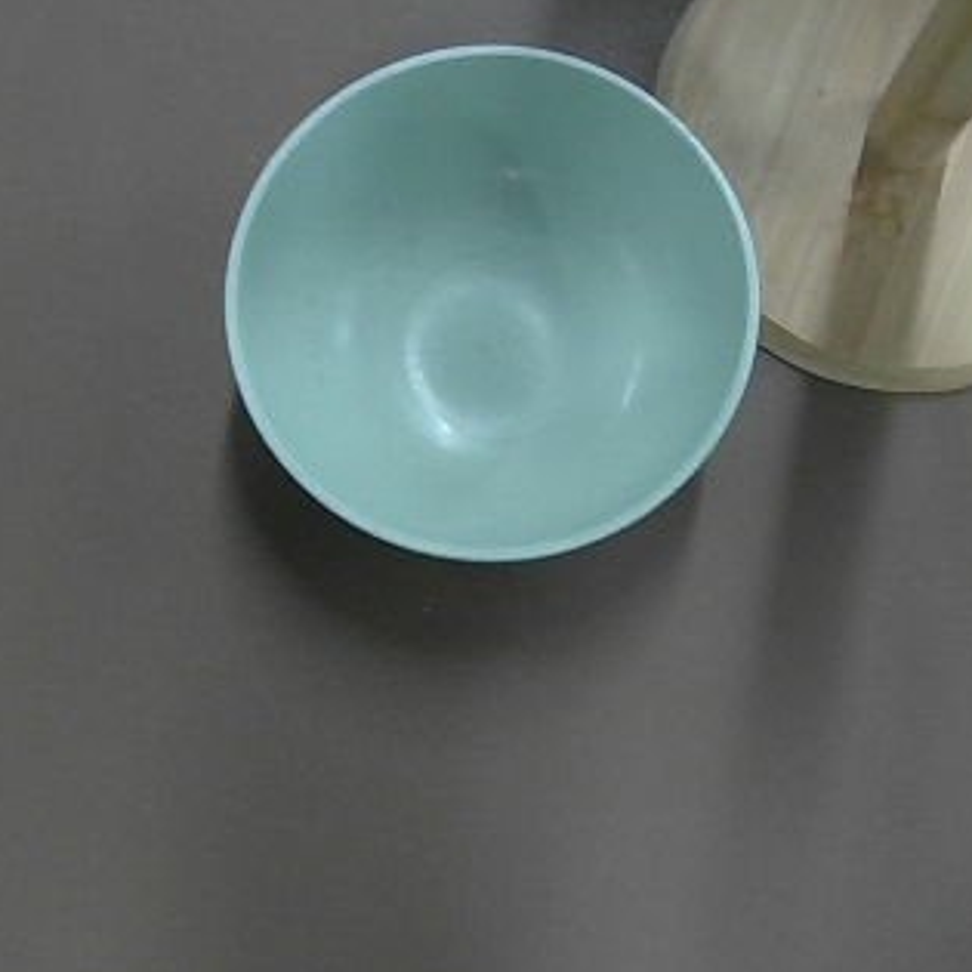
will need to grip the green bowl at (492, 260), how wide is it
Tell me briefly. 13.4 cm or so.
